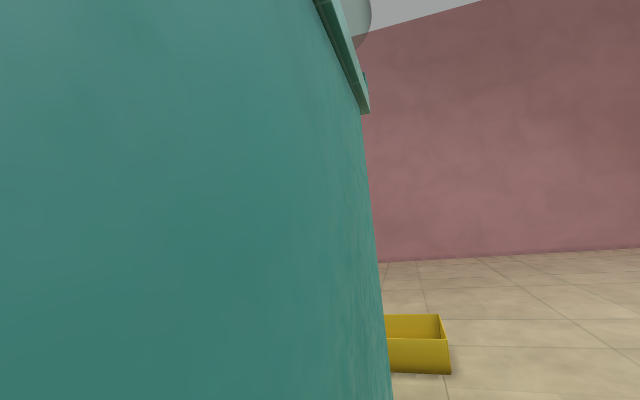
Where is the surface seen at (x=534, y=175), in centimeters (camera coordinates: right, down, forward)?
(221.7, -25.3, 296.9)

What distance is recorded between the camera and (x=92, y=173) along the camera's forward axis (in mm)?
70

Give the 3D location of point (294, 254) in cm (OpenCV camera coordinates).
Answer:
(-1.7, 3.6, 18.7)

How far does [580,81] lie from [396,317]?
3.28 meters

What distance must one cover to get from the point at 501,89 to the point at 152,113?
378.5cm

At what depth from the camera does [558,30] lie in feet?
9.71

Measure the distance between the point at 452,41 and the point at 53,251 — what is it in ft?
13.03

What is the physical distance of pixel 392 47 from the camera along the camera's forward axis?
3.43 metres

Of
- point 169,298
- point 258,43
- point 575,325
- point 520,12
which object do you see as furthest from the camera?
point 520,12

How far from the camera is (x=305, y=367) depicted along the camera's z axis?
182 millimetres

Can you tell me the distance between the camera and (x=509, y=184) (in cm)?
303.0

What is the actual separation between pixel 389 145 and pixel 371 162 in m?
0.29

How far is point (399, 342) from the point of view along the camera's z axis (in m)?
1.02

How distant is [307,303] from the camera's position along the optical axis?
19.9 centimetres

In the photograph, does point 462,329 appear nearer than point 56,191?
No

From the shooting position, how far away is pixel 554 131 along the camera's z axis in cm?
293.4

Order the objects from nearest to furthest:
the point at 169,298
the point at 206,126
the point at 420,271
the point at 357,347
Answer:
1. the point at 169,298
2. the point at 206,126
3. the point at 357,347
4. the point at 420,271

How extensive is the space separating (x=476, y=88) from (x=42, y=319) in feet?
12.41

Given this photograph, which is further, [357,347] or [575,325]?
[575,325]

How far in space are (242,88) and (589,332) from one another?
5.412ft

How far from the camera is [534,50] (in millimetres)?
3012

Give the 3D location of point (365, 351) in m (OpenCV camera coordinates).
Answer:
(0.060, 0.201, 0.381)

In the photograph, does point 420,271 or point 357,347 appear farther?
point 420,271
